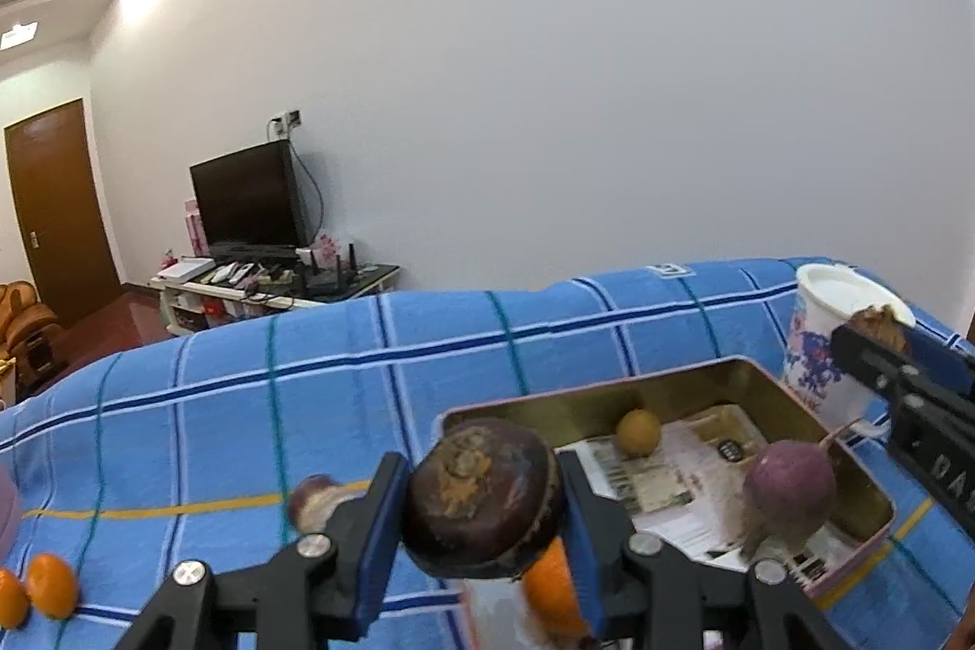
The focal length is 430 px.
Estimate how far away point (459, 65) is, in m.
1.078
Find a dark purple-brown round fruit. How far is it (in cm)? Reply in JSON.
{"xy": [485, 498], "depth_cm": 9.5}
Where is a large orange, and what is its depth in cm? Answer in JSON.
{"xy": [547, 587], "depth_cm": 14.2}
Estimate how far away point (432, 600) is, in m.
0.170
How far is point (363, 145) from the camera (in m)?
1.360
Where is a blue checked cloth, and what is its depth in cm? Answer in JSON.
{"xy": [169, 425], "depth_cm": 23.2}
